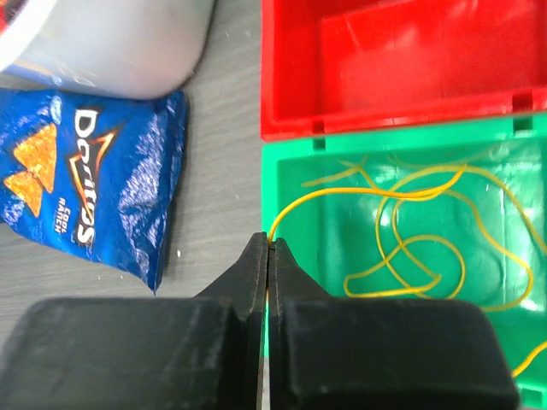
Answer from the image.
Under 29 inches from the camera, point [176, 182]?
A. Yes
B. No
A
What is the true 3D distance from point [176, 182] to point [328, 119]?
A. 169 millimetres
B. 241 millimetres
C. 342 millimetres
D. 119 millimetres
A
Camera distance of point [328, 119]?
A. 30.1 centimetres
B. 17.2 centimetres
B
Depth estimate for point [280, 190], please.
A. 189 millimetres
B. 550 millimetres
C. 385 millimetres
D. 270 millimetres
A
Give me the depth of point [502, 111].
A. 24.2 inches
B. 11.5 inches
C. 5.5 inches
C
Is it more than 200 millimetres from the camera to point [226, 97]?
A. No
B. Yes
B
